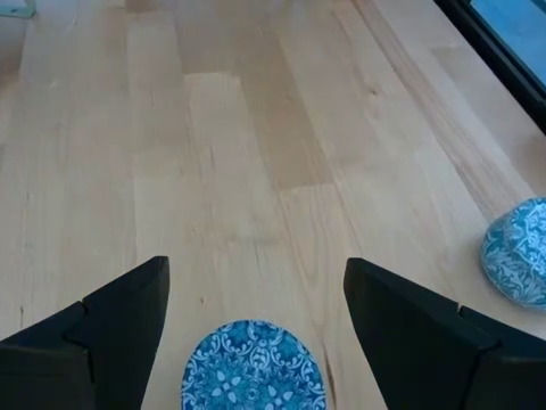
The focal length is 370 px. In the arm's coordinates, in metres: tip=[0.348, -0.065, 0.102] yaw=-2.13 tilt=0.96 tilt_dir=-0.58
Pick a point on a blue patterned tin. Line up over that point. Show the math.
Blue patterned tin: pixel (251, 367)
Where the gripper would land: (239, 340)
Error right in the picture ≈ 0.006 m
Error up in the picture ≈ -0.011 m
Picture right, in the arm's axes = (cos(yaw), sin(yaw)) = (cos(-2.13), sin(-2.13)) = (-0.531, -0.848)
Picture up, in the arm's axes = (-sin(yaw), cos(yaw)) = (0.848, -0.531)
Move = error right × picture right + error up × picture up = 0.006 × (-0.531, -0.848) + (-0.011) × (0.848, -0.531) = (-0.013, 0.001) m
New position = tip + move = (0.348, -0.065) + (-0.013, 0.001) = (0.335, -0.064) m
Distance to move = √((-0.013)² + 0.001²) = 0.013 m
Lined up already (within 0.02 m)? 0.013 < 0.02, so yes
